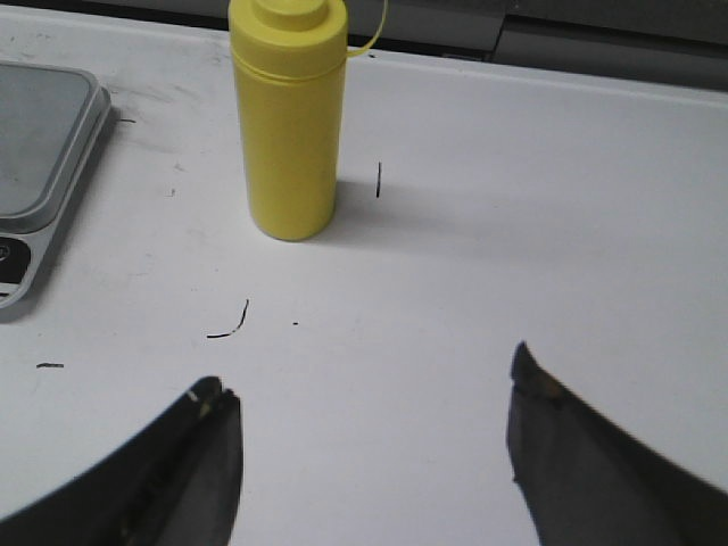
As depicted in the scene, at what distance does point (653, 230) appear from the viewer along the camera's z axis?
44.5cm

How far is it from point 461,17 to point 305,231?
267 millimetres

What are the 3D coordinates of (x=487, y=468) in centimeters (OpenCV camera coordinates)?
(7.4, 12.2, 33.0)

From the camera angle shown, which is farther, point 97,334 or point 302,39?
point 97,334

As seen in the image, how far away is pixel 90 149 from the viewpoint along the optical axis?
410mm

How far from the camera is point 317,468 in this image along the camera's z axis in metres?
0.321

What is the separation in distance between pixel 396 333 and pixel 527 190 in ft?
0.576

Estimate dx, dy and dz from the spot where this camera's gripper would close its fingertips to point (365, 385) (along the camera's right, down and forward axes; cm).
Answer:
(0.0, 4.7, 23.4)

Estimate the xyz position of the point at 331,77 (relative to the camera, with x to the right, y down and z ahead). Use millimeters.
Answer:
(-15, -96, 295)

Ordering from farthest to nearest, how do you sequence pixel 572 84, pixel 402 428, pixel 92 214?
pixel 572 84
pixel 92 214
pixel 402 428

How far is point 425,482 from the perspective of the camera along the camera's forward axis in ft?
1.056

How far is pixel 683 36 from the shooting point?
50.1 centimetres

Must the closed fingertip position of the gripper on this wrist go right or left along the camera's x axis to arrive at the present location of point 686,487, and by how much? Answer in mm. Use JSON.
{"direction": "right", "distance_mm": 38}

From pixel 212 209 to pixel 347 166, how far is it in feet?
0.369

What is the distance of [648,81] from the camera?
557mm

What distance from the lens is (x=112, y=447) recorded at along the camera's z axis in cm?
31.7

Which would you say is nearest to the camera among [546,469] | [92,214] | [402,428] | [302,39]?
[546,469]

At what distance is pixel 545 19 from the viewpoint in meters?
0.507

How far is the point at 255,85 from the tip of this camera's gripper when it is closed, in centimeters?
22.2

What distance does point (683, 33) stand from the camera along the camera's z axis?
1.636ft

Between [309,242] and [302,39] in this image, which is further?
[309,242]

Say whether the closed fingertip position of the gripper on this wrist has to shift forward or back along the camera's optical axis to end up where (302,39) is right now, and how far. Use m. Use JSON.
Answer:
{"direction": "forward", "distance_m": 0.158}

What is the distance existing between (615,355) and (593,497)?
1.098 ft

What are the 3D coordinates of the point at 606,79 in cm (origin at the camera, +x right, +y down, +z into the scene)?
(23.7, -17.4, 54.4)

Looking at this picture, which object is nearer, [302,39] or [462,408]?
[302,39]

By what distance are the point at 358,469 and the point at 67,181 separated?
0.270 meters

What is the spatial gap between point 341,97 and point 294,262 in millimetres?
127
